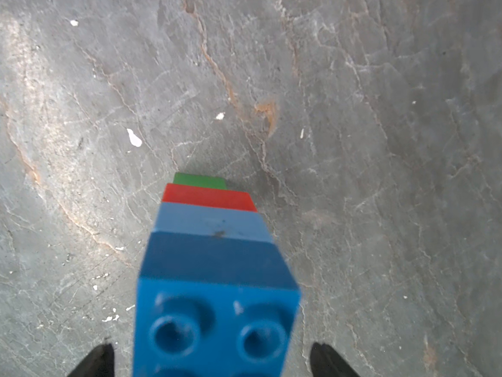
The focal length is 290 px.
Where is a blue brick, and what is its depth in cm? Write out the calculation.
Position in the image: (217, 298)
Edges: (134, 342), (286, 351)
Size in the image = √((286 - 134)² + (351 - 342)²) = 152 px
Real size ≈ 3.0 cm
Depth = focal length · real size / size in the image = 290 · 3.0 / 152 = 5.7 cm
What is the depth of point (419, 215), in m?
0.205
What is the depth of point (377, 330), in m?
0.233
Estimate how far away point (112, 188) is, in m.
0.186
